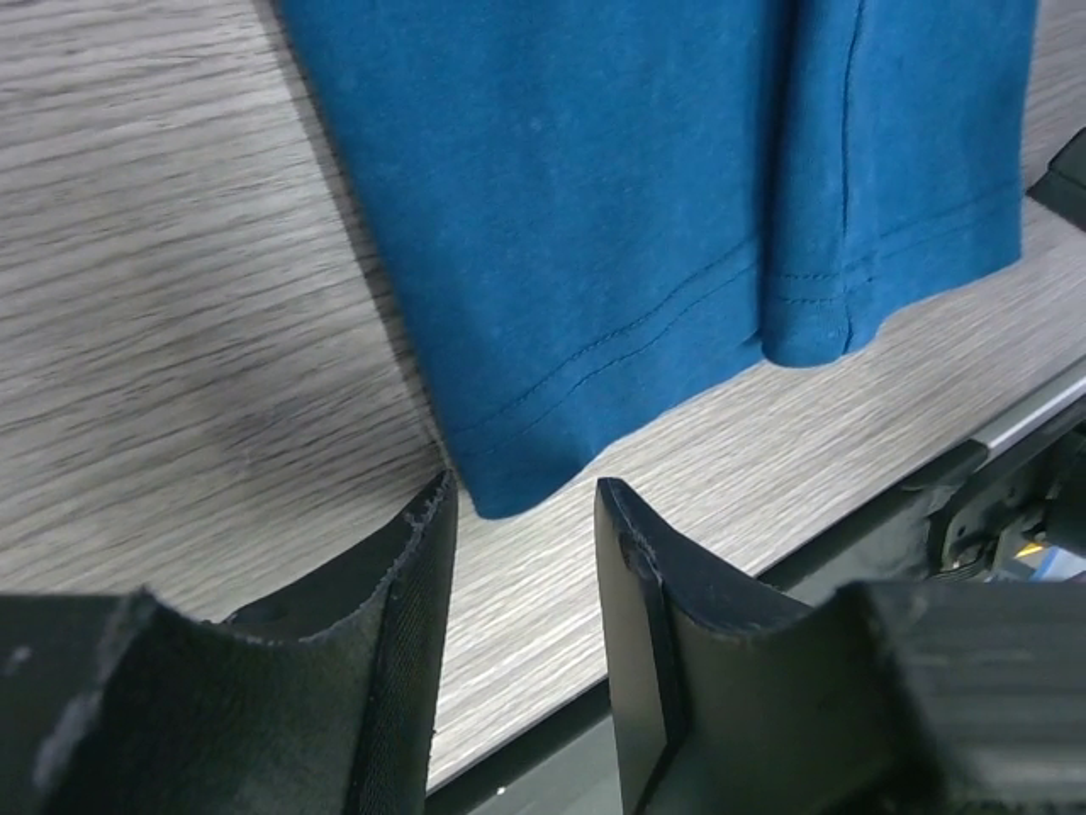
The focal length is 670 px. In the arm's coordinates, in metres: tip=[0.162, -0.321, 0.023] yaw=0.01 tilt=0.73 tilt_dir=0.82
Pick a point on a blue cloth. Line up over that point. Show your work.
Blue cloth: at (604, 185)
Spot straight below the gripper: (517, 483)
Offset right in the picture ≈ 0.022 m
Offset up in the picture ≈ 0.065 m
Picture right, in the arm's axes = (cos(yaw), sin(yaw)) = (cos(0.01), sin(0.01)) = (1.000, 0.010)
Picture up, in the arm's axes = (-sin(yaw), cos(yaw)) = (-0.010, 1.000)
Move = offset right × picture right + offset up × picture up = 0.022 × (1.000, 0.010) + 0.065 × (-0.010, 1.000) = (0.021, 0.065) m
New position = tip + move = (0.162, -0.321) + (0.021, 0.065) = (0.183, -0.256) m
Length of the move = √(0.021² + 0.065²) = 0.068 m
Lined up already (within 0.02 m)? 0.068 ≥ 0.02, so no
